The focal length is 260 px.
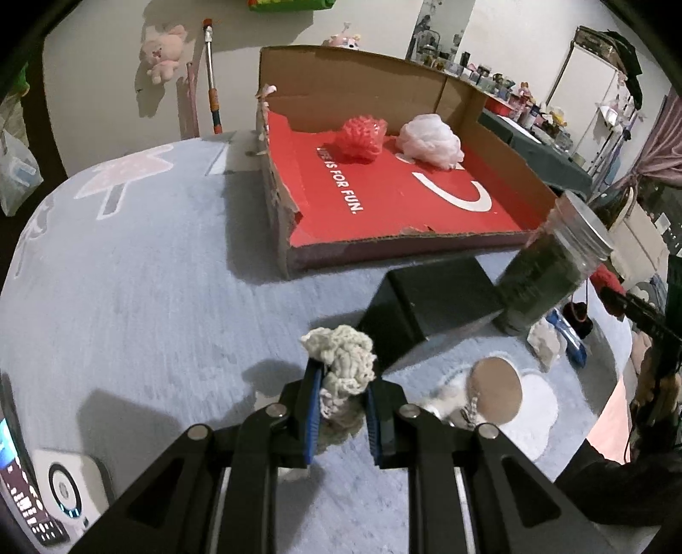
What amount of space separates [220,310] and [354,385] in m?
0.11

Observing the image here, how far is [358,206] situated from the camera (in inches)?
9.60

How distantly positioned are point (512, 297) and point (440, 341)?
0.350ft

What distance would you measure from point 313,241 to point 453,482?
14.4cm

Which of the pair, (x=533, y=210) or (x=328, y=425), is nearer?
(x=328, y=425)

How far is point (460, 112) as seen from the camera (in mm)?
344

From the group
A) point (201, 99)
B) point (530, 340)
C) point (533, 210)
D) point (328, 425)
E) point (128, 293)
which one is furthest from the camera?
point (201, 99)

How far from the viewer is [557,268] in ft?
0.45

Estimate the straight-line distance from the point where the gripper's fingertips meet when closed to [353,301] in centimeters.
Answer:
6.5

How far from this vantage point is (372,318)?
0.15 meters

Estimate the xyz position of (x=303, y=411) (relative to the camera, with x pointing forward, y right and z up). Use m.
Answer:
(0.079, -0.012, -0.038)

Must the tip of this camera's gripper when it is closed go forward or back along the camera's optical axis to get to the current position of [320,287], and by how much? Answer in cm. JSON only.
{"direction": "forward", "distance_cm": 5.9}

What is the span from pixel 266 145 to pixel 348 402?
0.18m

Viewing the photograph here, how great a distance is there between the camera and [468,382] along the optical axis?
0.17 m

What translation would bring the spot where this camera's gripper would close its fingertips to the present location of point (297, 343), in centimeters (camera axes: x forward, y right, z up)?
(3.3, -2.8, 0.4)

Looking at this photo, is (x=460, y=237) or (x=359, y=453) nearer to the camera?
(x=359, y=453)

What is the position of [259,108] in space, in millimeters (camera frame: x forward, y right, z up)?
(221, -89, 203)

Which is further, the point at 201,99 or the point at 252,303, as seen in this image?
the point at 201,99

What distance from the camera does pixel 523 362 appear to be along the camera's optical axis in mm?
187

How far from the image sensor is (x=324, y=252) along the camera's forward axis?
172 mm

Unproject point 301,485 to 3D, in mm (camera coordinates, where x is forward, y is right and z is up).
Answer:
(117, -22, -106)

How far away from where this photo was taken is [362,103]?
1.006 ft

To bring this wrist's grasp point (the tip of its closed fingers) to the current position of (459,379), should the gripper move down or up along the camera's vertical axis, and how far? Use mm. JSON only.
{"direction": "down", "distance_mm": 27}

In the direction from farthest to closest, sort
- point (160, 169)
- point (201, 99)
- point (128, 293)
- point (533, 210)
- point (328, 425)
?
point (201, 99) > point (533, 210) > point (160, 169) > point (128, 293) > point (328, 425)

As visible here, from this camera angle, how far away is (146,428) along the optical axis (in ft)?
0.37

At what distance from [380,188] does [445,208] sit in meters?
0.08

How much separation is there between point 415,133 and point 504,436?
36.2 centimetres
